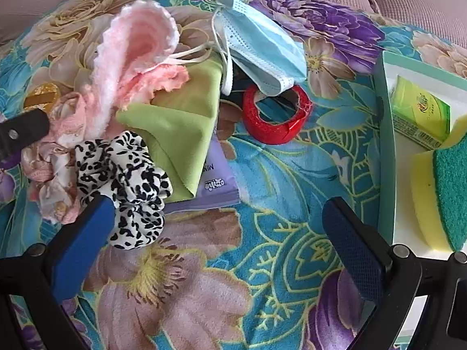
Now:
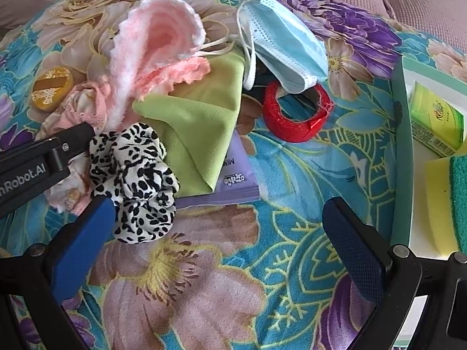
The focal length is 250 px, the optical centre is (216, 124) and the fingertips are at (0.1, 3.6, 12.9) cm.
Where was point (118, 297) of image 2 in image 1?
[111, 302]
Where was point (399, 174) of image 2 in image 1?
[383, 170]
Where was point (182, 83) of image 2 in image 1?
[161, 90]
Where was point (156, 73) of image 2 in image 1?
[136, 80]
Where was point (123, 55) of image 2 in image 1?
[106, 63]
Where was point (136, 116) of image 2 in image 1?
[120, 125]
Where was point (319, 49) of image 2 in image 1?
[296, 50]
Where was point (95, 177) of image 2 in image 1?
[83, 185]
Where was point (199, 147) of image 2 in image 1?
[179, 155]
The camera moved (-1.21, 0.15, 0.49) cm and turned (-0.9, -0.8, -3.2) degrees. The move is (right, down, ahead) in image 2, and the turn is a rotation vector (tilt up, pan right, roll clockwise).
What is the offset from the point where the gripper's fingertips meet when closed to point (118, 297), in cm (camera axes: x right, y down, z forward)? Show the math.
In image 1: (111, 302)
Lens distortion: too large to triangulate
Estimated depth ≈ 12.0 cm
Right of the camera ≈ -6.1 cm
Down from the camera ≈ 10.9 cm
From the fingertips = (right, down, depth) - fingertips = (-6.1, 10.9, 12.0) - (0.1, 3.6, 12.9) = (-6.2, 7.3, -0.9) cm
Would closing now pinch that exact spot? no
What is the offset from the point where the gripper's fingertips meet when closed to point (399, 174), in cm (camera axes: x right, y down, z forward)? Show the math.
In image 1: (383, 170)
Lens distortion: too large to triangulate
Estimated depth ≈ 14.2 cm
Right of the camera ≈ 13.2 cm
Down from the camera ≈ 3.6 cm
From the fingertips = (right, down, depth) - fingertips = (13.2, 3.6, 14.2) - (0.1, 3.6, 12.9) = (13.1, 0.0, 1.3) cm
Would closing now pinch that exact spot? no
